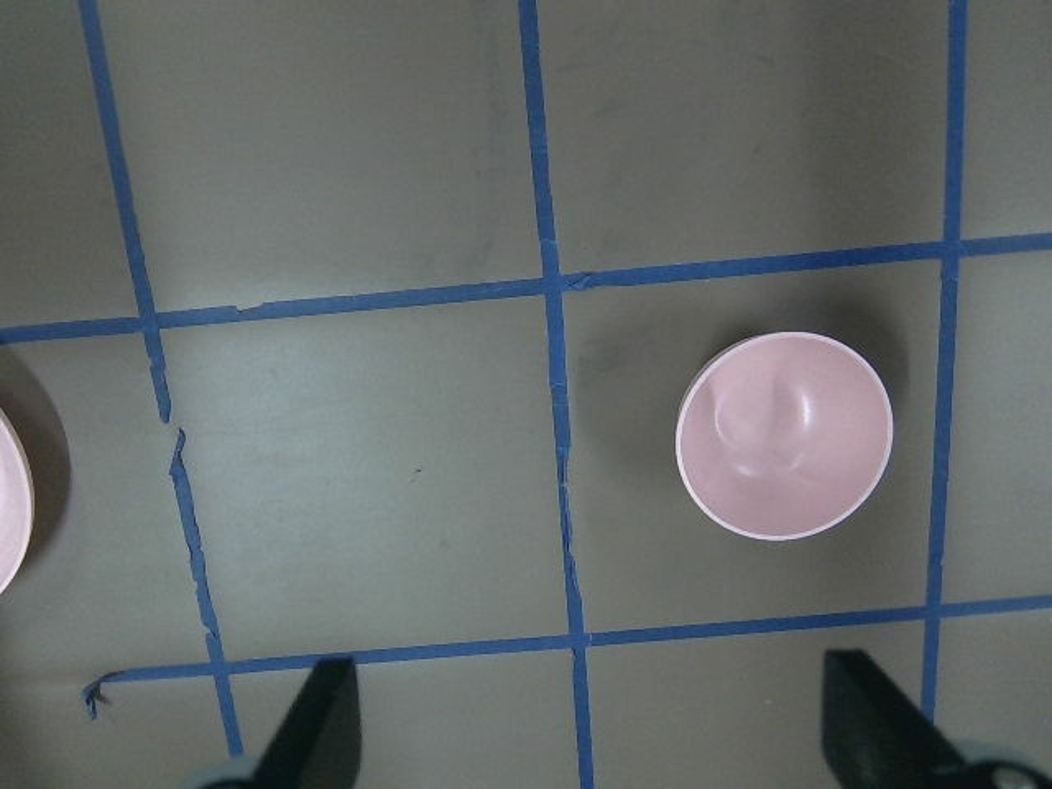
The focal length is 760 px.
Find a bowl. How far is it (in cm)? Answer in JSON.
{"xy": [783, 428], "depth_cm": 47.0}
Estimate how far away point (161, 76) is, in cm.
42.4
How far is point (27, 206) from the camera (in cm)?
44.0
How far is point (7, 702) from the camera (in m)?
0.52
